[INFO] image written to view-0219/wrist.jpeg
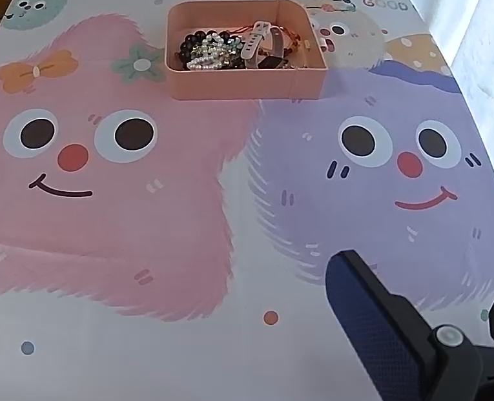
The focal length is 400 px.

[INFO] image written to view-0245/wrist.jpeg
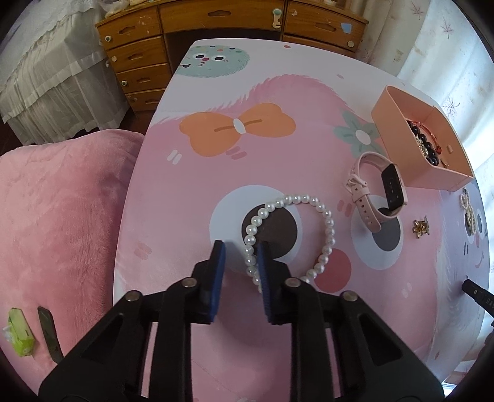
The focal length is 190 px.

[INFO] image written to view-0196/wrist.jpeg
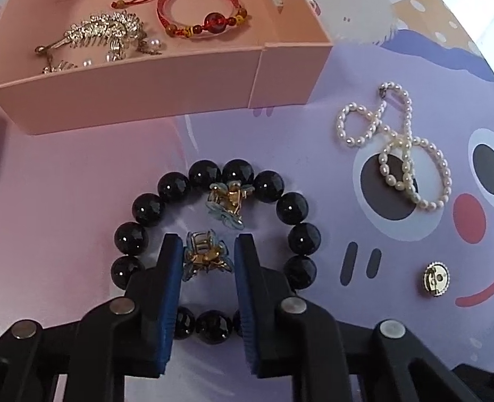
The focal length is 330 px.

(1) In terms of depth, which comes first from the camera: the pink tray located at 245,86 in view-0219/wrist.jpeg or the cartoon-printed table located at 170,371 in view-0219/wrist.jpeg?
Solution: The cartoon-printed table is in front.
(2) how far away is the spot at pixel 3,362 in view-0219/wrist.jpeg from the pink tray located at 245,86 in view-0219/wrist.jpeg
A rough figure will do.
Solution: Roughly 376 millimetres.
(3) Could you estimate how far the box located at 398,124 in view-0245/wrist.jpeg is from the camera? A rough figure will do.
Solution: It's roughly 144 millimetres from the lens.
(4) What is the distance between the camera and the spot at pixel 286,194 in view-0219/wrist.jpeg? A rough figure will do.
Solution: 397 millimetres.
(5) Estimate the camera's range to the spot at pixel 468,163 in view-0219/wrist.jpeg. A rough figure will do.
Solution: It's 438 millimetres away.
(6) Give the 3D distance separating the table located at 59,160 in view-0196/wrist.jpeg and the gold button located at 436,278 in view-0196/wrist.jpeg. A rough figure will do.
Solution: Around 216 millimetres.
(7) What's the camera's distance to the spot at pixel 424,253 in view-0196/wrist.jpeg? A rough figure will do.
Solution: The camera is 166 millimetres from the spot at pixel 424,253 in view-0196/wrist.jpeg.
